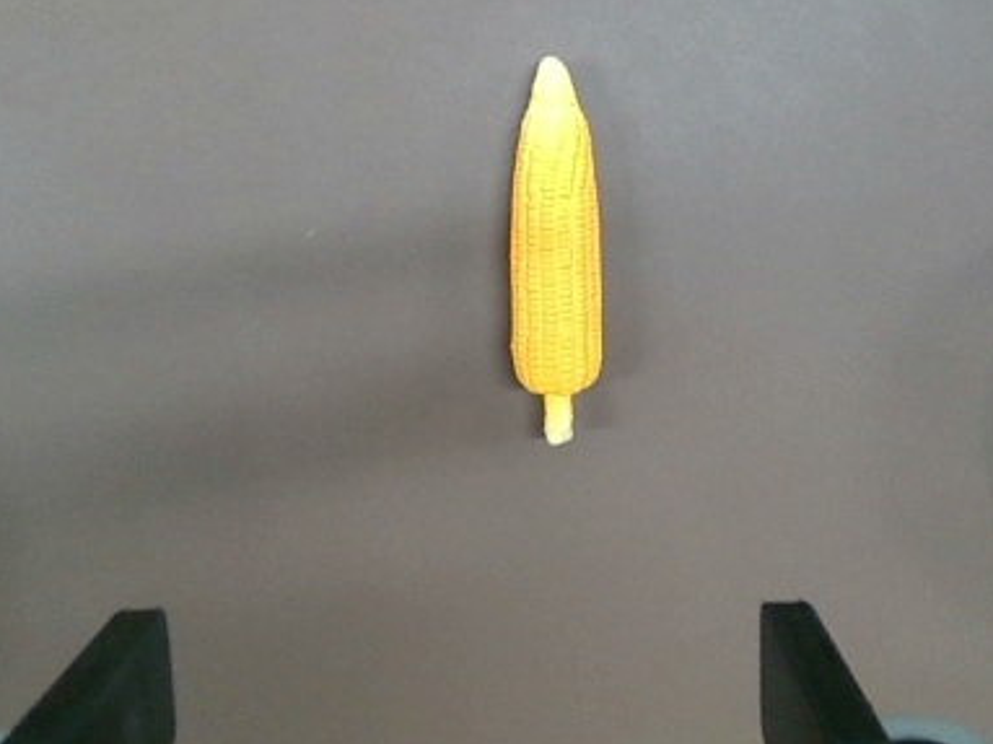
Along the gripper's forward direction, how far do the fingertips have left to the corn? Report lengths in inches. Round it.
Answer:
15
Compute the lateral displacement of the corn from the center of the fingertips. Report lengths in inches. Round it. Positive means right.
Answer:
+1
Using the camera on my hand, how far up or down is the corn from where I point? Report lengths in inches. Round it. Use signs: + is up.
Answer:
+2
